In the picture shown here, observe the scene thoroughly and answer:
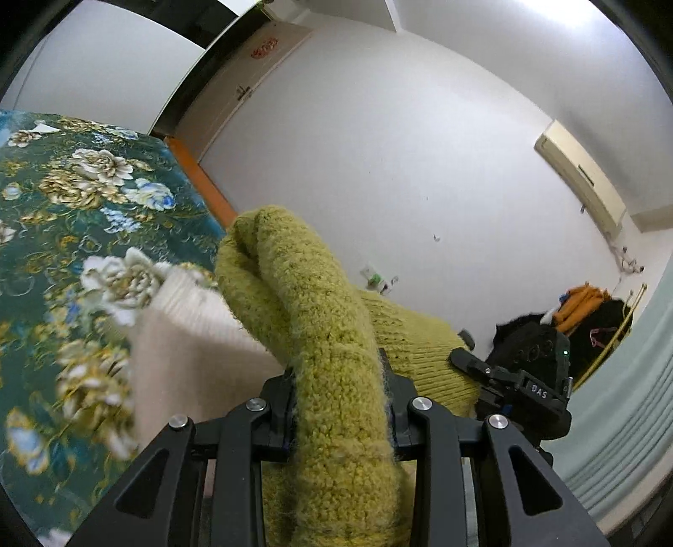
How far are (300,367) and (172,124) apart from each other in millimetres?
3707

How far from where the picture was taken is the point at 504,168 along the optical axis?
1.357 meters

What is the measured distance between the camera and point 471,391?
185 millimetres

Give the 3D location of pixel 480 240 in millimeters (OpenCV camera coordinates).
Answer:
(970, -308, 1496)

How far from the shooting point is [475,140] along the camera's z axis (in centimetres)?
140.0

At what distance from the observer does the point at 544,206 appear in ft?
4.168

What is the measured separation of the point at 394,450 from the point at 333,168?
201.2 centimetres

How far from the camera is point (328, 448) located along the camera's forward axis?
0.200 ft

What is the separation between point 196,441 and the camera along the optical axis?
62 mm

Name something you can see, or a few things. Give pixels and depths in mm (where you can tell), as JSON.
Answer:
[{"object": "olive-green knitted sweater", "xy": [307, 320], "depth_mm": 91}, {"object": "folded cream garment", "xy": [185, 337]}, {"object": "teal floral cover", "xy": [76, 202]}]

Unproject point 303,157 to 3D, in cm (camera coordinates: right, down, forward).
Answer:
(-25.9, -106.8, 191.4)

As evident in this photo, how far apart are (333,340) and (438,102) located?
6.925 ft

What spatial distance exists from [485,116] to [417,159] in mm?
678

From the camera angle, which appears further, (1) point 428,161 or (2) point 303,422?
(1) point 428,161

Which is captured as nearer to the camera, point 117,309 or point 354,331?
point 354,331

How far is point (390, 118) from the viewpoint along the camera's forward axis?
5.289 ft

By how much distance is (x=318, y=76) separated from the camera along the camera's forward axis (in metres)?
1.771

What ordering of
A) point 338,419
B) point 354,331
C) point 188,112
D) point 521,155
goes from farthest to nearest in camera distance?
point 188,112, point 521,155, point 354,331, point 338,419
